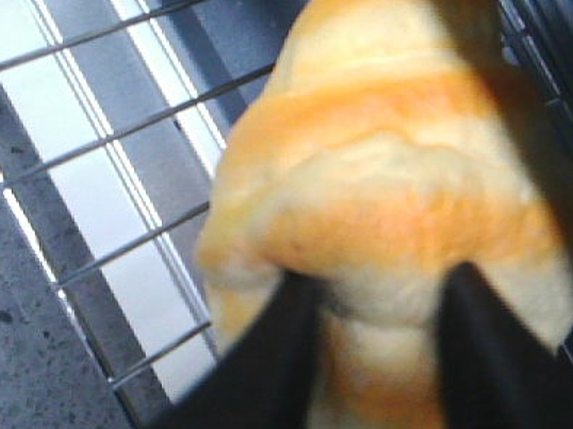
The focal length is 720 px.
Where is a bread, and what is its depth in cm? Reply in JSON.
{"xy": [394, 156], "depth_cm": 10.3}
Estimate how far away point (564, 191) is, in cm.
11.7
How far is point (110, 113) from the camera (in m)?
0.206
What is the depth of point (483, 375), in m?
0.083
